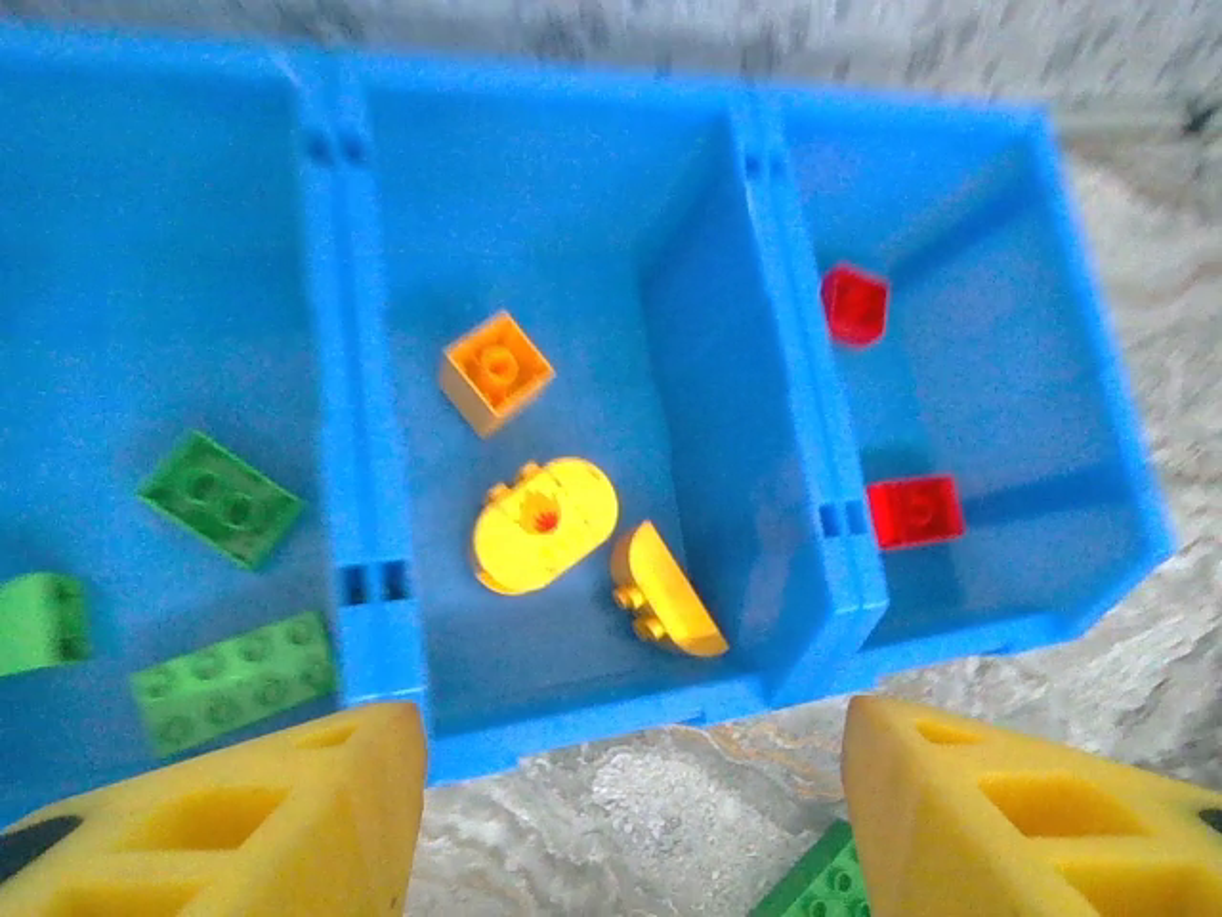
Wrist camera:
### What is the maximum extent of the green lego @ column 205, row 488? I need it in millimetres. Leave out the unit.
51

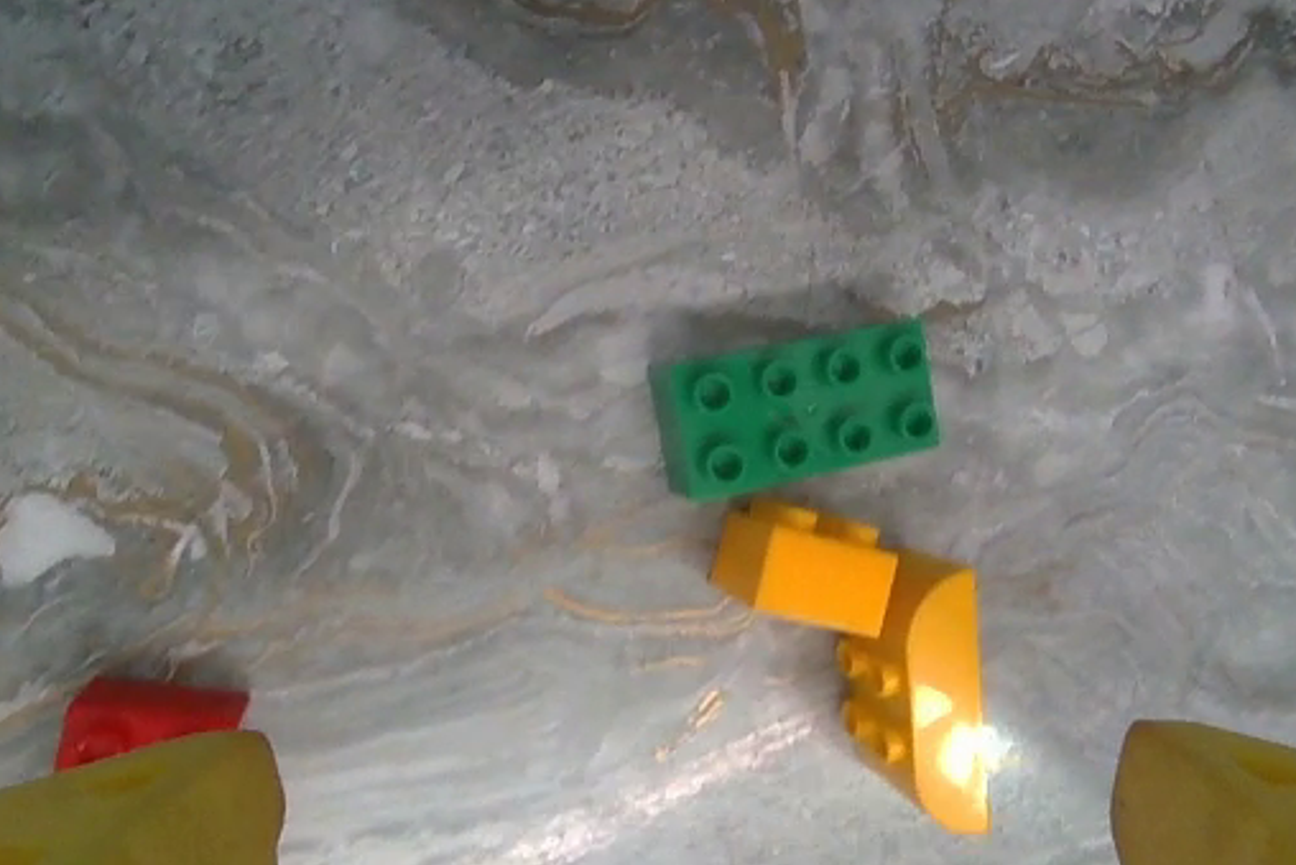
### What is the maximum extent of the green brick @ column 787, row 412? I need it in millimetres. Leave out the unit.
65

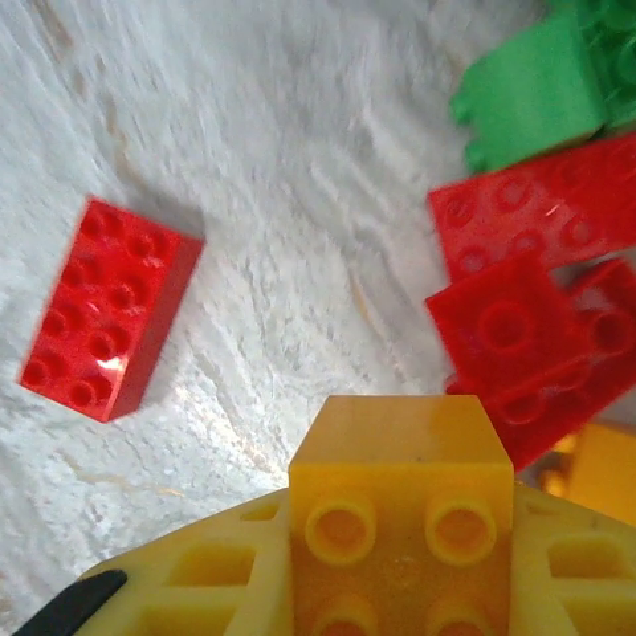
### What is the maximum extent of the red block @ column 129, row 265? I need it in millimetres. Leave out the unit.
61

